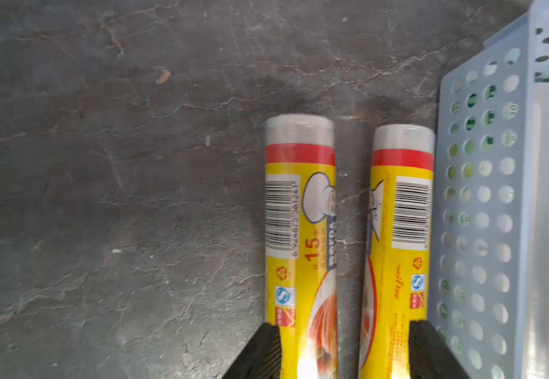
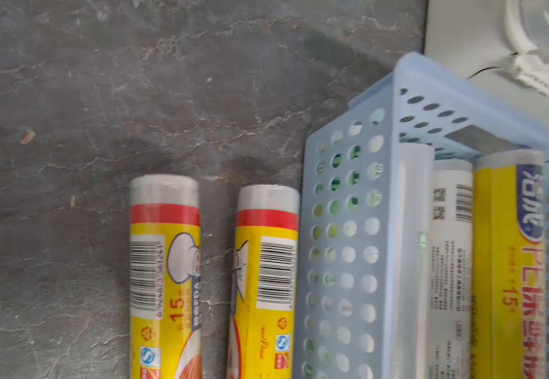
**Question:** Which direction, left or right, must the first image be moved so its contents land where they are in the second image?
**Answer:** left

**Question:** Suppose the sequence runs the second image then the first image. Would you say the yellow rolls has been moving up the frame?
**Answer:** yes

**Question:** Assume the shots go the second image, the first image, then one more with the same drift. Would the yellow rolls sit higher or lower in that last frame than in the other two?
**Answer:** higher

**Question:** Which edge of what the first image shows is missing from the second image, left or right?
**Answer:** left

